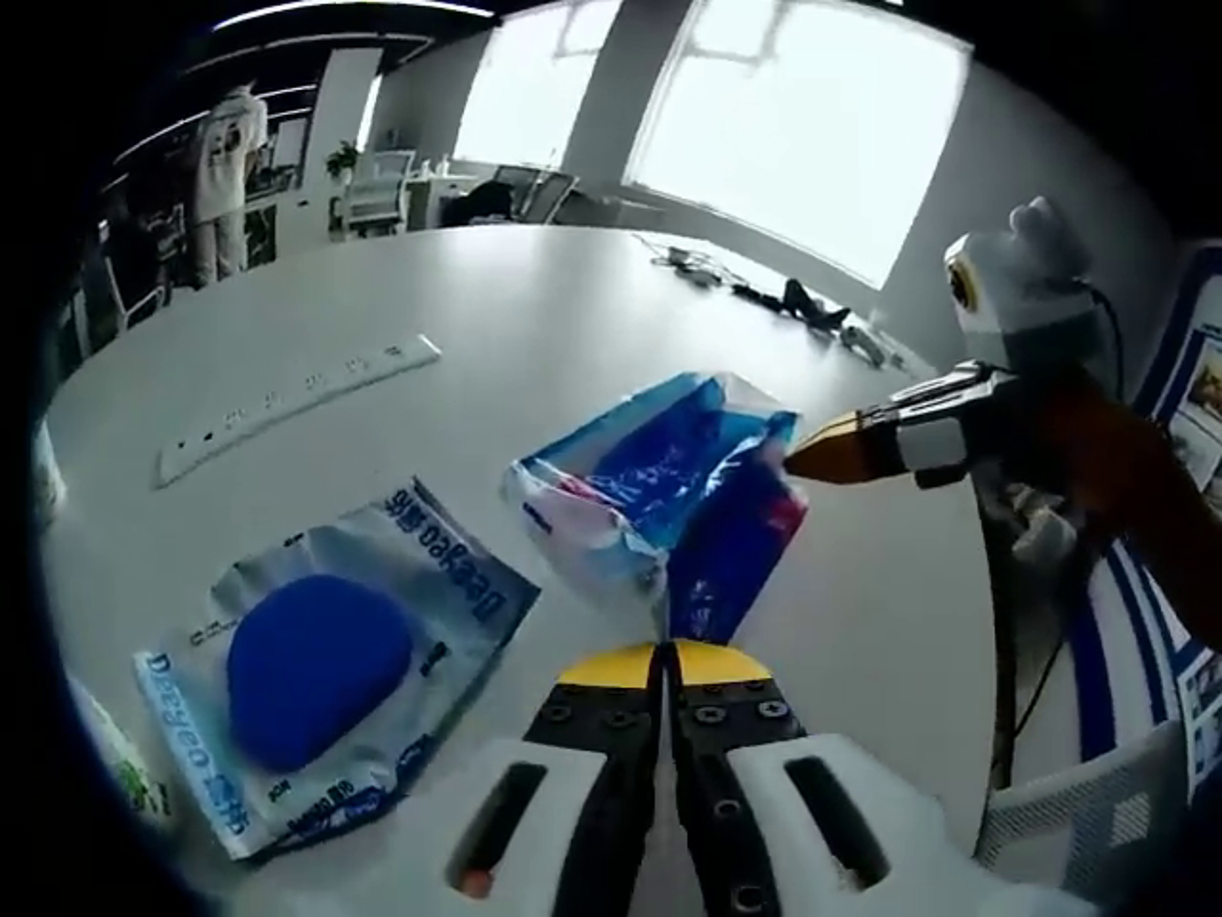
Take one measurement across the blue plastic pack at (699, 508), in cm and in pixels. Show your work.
Real size ~ 10.0 cm
Edges: (573, 432), (780, 556)
Size in pixels = sqrt((780 - 573)**2 + (556 - 432)**2) = 241 px
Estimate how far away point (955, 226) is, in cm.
124.4
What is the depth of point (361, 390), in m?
0.260
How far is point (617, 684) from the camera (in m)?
0.087
